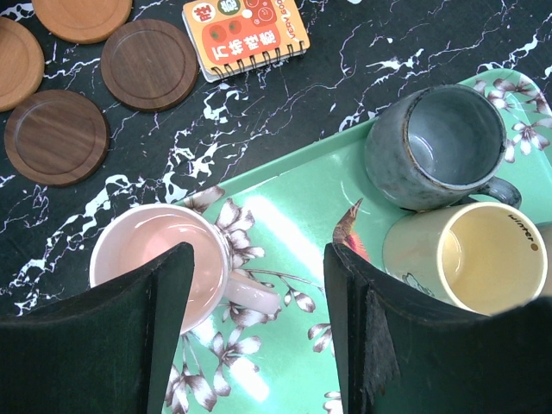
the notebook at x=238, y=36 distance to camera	31.9 cm.
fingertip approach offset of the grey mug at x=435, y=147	16.2 cm.
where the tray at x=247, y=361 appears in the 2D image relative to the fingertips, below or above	Below.
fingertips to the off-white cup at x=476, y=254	23.8 cm.
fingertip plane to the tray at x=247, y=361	0.6 cm.
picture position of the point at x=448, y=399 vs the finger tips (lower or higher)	Lower.
